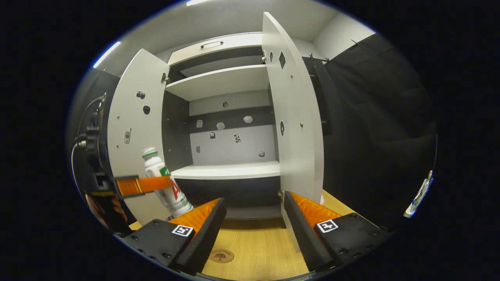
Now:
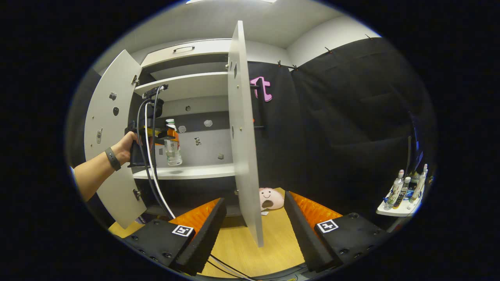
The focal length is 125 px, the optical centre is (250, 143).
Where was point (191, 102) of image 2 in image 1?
[228, 98]
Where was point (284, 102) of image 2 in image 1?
[324, 96]
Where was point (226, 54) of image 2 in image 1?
[259, 47]
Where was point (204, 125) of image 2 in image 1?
[243, 121]
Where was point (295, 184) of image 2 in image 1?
[334, 184]
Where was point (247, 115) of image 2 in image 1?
[311, 108]
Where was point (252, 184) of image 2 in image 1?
[313, 190]
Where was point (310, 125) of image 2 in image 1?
[351, 120]
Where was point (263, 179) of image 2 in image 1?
hidden
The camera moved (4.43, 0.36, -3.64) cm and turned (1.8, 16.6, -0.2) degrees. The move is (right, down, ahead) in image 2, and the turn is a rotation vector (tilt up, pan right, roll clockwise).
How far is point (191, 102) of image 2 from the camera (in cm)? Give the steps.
Match in image 1: (228, 98)
Lens distortion: too large to triangulate
Estimated depth ≈ 75.4 cm
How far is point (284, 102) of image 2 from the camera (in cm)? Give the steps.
Match in image 1: (324, 96)
Lens distortion: too large to triangulate
Estimated depth ≈ 106.8 cm
